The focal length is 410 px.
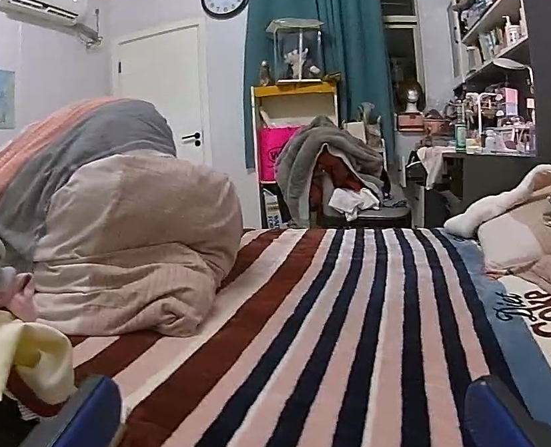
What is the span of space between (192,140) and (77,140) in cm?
264.1

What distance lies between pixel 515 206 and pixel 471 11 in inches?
66.61

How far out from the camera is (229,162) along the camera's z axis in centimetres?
335.4

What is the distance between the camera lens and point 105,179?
0.75 m

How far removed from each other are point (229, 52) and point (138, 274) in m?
2.90

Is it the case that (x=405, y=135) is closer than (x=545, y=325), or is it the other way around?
(x=545, y=325)

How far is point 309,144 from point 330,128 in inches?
5.69

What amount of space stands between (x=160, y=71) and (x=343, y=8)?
164.3 cm

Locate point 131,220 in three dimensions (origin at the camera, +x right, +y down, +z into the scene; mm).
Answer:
(-279, -10, 760)

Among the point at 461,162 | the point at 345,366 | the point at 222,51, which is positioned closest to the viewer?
the point at 345,366

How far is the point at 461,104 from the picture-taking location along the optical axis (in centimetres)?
249.9

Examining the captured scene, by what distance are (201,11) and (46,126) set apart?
9.174 feet

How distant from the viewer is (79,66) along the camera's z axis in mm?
3032

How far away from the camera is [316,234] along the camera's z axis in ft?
4.68

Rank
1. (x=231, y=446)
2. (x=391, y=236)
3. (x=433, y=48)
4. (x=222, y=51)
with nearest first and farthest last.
(x=231, y=446) → (x=391, y=236) → (x=433, y=48) → (x=222, y=51)

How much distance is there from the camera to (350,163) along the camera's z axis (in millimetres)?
2205

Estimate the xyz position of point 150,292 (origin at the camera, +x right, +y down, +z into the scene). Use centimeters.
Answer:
(-22.5, 12.1, 70.3)

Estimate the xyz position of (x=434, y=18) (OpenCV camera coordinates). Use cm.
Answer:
(123.6, -166.5, 281.0)

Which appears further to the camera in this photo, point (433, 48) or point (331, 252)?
point (433, 48)

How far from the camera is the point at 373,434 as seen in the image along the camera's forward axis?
0.39 m

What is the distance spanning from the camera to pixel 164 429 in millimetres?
413

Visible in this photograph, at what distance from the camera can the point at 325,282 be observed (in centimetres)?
94.4

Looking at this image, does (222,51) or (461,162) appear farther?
(222,51)
